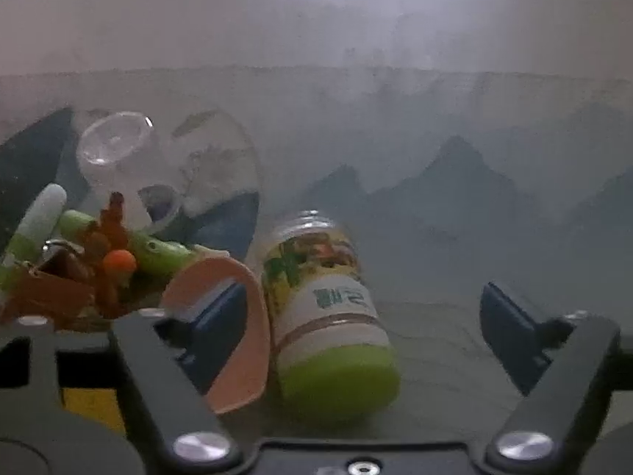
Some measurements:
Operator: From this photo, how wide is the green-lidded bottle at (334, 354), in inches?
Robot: About 1.5 inches, judging by the image.
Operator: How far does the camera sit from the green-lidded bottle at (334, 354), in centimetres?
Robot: Somewhere near 17.9 centimetres.
